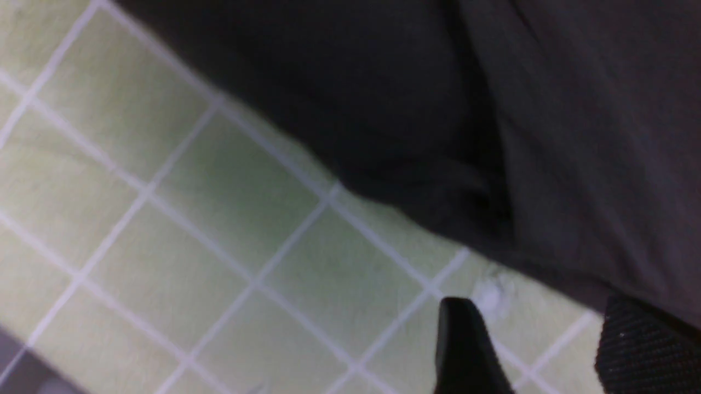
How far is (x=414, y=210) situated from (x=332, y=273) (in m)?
0.037

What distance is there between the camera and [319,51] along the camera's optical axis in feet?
0.513

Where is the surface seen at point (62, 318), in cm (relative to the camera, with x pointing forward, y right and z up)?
(17.8, -10.6, -4.0)

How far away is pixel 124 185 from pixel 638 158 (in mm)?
171

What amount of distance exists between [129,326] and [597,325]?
16.7cm

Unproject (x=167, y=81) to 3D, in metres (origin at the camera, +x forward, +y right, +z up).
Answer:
(0.162, -0.063, 0.040)

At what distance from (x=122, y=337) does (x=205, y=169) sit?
0.069 meters

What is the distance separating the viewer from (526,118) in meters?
0.159

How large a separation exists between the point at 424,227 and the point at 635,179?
71 millimetres

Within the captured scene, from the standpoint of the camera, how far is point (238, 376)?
0.182 metres

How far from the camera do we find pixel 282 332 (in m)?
0.179

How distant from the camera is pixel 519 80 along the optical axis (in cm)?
15.7

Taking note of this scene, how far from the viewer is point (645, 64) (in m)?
0.159

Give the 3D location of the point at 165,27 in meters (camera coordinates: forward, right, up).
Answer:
(0.158, -0.062, 0.056)

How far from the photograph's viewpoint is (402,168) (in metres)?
0.165

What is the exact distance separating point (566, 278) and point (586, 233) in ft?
0.059

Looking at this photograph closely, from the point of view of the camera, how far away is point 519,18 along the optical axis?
156 mm

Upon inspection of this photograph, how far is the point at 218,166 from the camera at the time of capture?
16.8 cm
